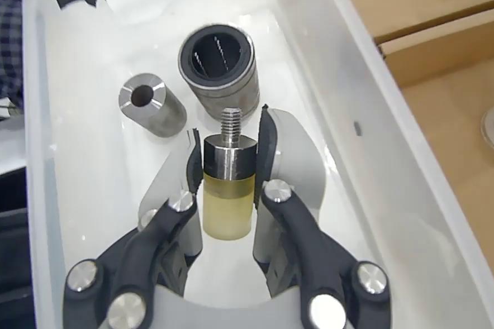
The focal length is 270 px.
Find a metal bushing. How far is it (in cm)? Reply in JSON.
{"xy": [217, 58], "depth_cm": 20.6}
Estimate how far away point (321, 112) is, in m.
0.221
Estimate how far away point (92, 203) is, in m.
0.230
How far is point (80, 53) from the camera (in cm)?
23.5
